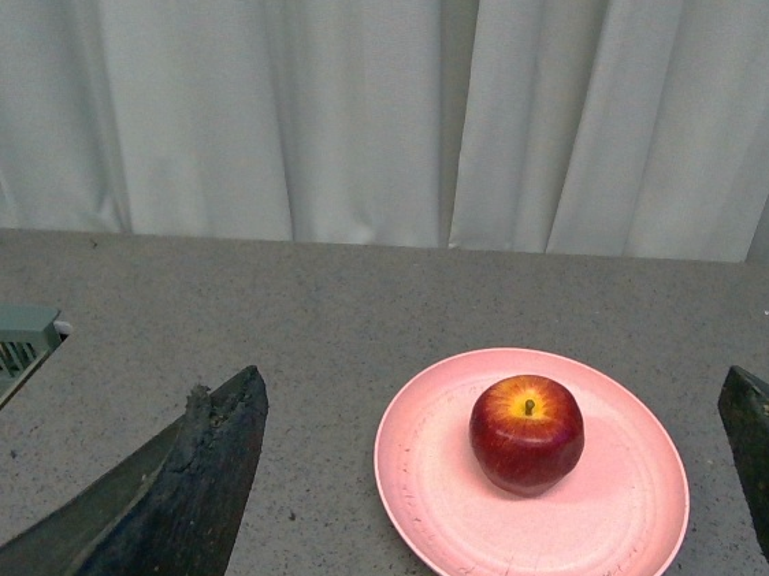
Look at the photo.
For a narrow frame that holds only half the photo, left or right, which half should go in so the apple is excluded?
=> left
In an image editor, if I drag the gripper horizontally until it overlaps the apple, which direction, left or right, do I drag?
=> right
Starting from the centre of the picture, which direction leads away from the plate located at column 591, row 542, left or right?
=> left
